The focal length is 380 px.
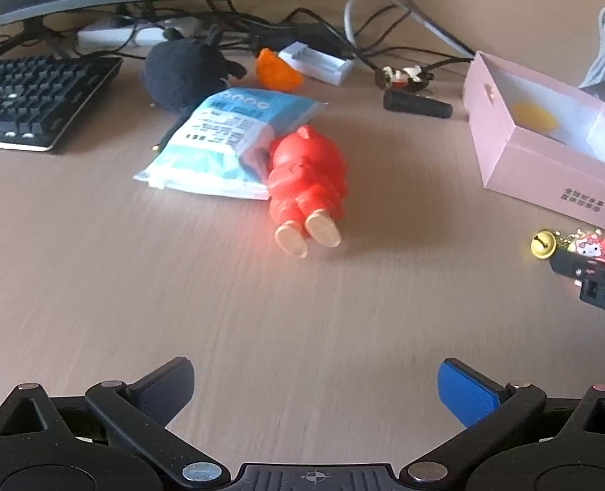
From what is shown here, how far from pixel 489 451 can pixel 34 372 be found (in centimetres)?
21.8

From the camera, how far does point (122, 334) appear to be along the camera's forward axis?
0.191m

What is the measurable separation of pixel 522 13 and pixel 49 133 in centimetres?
56.8

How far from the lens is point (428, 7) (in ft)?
1.371

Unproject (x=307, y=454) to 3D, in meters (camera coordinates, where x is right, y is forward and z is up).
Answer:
(0.002, 0.161, -0.098)

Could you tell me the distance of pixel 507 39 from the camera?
418 millimetres

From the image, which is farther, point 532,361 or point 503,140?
point 503,140

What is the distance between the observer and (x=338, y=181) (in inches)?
9.21

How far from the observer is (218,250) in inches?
9.23

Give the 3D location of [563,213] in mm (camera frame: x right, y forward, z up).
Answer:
(242, 296, 34)

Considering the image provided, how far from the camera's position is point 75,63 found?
31.1 centimetres

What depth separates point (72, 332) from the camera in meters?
0.187

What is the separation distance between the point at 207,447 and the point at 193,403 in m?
0.024

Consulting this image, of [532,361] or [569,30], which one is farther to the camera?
[569,30]

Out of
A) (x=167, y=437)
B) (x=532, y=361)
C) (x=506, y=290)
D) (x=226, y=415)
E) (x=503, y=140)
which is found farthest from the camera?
(x=503, y=140)

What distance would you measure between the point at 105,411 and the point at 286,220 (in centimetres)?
15.7

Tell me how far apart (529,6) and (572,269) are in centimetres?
38.4

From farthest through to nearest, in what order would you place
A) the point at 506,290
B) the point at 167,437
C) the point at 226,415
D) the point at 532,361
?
the point at 506,290, the point at 532,361, the point at 226,415, the point at 167,437

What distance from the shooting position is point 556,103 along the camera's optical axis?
39.0 centimetres

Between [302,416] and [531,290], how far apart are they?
18.5 centimetres

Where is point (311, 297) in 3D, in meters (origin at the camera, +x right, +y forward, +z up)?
(0.005, 0.219, -0.030)

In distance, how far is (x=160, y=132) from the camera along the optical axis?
12.27 inches
